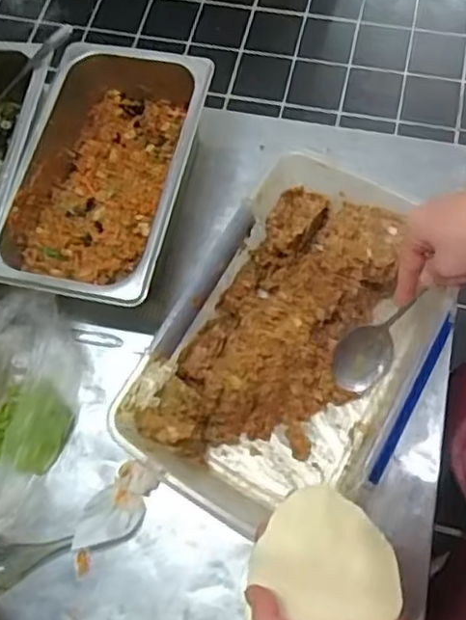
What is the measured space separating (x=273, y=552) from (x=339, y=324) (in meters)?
0.215

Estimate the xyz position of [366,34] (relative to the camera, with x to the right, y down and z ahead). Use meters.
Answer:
(0.335, -0.697, 1.483)

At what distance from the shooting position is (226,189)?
0.675m

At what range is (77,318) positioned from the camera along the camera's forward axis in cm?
64.1

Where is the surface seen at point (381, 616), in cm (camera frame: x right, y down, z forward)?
(9.7, 19.2, 43.8)

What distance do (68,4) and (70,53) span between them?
1.173m

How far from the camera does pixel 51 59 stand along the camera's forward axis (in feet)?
2.004

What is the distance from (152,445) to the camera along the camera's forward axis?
21.87 inches

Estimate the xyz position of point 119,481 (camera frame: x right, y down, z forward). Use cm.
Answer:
(-9.8, 14.6, 60.6)

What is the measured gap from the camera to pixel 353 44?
1.483 m

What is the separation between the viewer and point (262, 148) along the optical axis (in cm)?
67.3

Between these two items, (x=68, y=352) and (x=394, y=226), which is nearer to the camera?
(x=394, y=226)

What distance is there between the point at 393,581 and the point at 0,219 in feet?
1.435

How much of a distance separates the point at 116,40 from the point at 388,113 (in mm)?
715

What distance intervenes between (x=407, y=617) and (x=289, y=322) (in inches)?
10.06

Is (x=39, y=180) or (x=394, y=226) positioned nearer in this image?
(x=394, y=226)

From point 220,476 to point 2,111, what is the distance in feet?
1.506

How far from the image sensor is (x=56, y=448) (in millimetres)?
619

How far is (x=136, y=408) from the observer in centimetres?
56.4

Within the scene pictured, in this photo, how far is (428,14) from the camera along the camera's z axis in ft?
4.834
